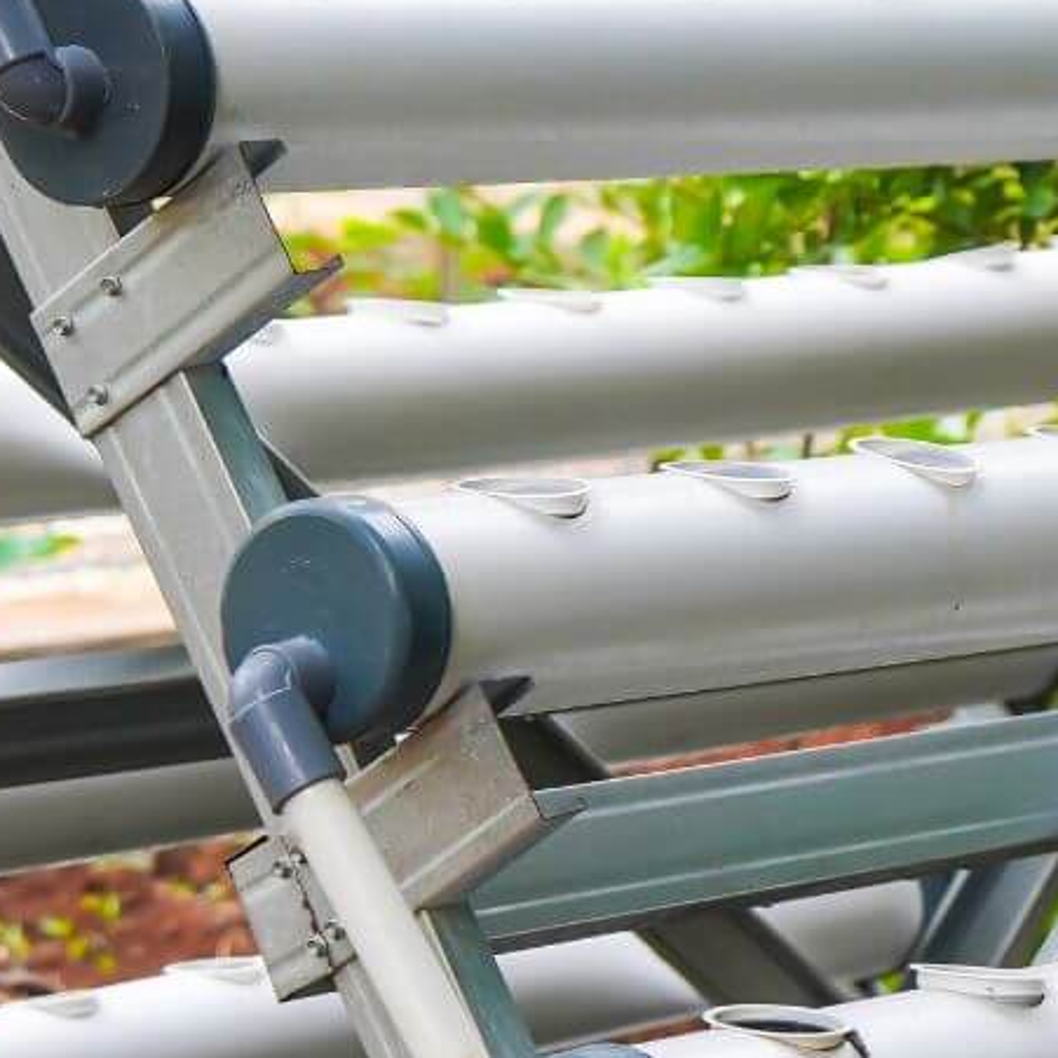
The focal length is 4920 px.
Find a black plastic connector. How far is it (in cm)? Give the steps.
Pixel: (285, 716)
Edges: (282, 639), (287, 805)
Size in the image = √((287 - 282)² + (805 - 639)²) = 166 px
True size ≈ 6.4 cm
Depth = focal length × true size / size in the image = 4920 × 6.4 / 166 = 189.7 cm
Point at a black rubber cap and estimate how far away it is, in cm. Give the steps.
Pixel: (346, 608)
Edges: (268, 519), (430, 702)
Size in the image = √((430 - 268)² + (702 - 519)²) = 244 px
True size ≈ 9.6 cm
Depth = focal length × true size / size in the image = 4920 × 9.6 / 244 = 193.6 cm
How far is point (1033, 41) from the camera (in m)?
2.280
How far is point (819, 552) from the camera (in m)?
2.049
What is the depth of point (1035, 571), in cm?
211.7
